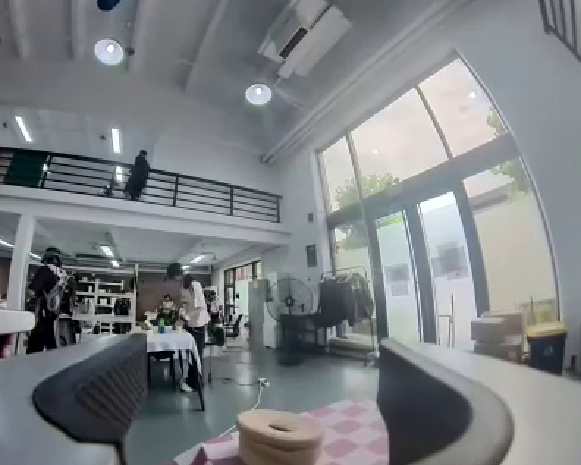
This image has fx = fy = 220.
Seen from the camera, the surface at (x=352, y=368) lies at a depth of 116.8in.
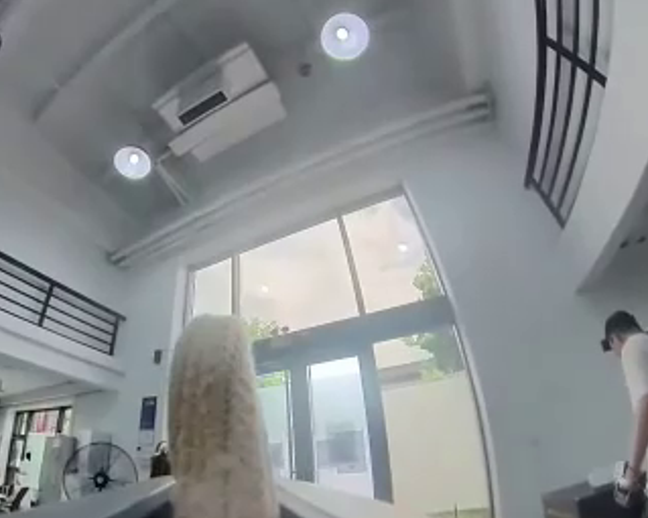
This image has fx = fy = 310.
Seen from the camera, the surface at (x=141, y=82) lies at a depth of 152.3in.
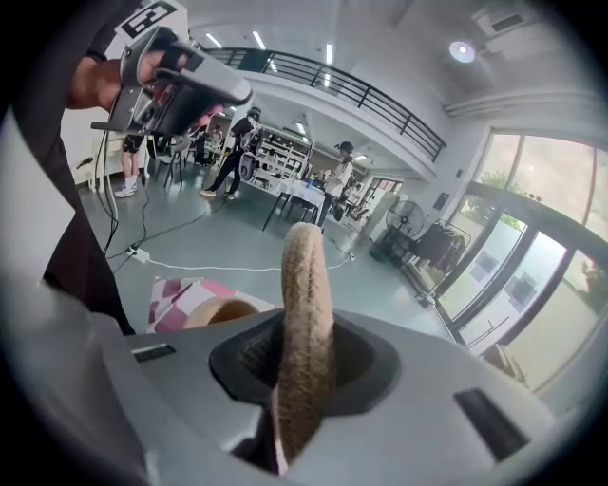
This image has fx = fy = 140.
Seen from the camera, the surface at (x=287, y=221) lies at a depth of 105.5in.
